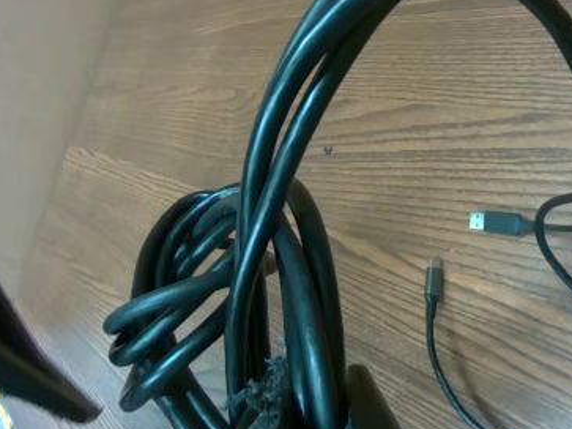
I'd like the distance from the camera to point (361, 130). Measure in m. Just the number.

0.445

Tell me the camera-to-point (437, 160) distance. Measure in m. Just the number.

0.381

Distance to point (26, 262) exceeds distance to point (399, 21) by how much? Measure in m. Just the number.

0.519

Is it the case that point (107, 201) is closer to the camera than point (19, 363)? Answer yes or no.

No.

